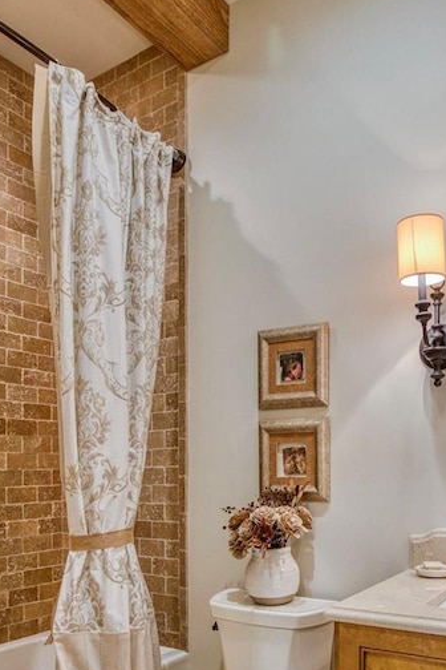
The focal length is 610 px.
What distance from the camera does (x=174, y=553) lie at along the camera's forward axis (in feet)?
7.94

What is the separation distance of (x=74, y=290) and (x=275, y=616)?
1.27 metres

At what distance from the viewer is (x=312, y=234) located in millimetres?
2298

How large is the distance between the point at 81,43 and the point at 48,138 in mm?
882

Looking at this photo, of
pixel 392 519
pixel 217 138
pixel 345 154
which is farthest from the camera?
pixel 217 138

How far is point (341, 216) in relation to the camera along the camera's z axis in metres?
2.23

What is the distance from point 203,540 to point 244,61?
1893 millimetres

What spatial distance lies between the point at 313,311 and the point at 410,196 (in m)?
0.50

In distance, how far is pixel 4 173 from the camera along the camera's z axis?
2.90m

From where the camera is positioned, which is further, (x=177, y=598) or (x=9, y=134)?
(x=9, y=134)

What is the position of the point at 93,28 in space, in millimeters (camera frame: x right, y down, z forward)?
(-511, -1221, 2886)

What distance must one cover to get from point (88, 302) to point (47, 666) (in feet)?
4.95

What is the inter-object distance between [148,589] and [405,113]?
1.95 m

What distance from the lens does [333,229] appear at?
224 cm

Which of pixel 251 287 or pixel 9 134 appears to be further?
pixel 9 134

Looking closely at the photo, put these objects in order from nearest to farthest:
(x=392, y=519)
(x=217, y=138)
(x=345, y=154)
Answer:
(x=392, y=519)
(x=345, y=154)
(x=217, y=138)

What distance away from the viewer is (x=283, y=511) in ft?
6.26

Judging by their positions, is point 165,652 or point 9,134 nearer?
point 165,652

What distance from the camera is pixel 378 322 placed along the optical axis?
2.05m

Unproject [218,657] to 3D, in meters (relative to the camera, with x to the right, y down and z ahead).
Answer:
(-0.03, 1.25, 2.20)

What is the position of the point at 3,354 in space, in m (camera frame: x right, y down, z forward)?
(-0.92, 0.10, 2.73)

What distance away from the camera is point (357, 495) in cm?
199

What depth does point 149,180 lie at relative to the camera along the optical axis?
2506mm
